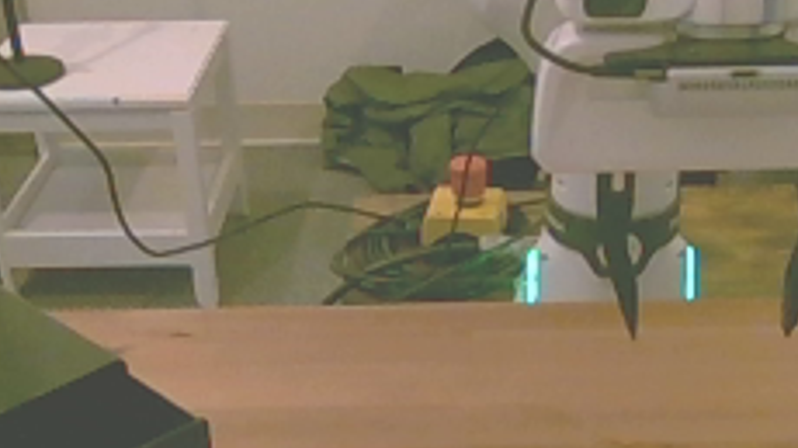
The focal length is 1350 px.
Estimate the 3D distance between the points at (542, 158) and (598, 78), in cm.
4.9
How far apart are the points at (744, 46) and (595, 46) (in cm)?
7.2
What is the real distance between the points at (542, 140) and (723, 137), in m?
0.09
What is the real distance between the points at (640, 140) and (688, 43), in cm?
5.4
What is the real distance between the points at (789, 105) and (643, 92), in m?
0.07
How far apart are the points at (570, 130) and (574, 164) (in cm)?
1.9
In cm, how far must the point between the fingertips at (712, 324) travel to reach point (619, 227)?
8.3
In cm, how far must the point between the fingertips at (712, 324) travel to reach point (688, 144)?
11.3
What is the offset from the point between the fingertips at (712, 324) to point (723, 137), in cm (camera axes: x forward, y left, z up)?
-6.6, 0.9, 9.2
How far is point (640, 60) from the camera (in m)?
0.68
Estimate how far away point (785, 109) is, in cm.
68.3
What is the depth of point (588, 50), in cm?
66.9
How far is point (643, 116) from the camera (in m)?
0.69
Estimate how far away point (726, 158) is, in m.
0.70
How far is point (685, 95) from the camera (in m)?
0.68
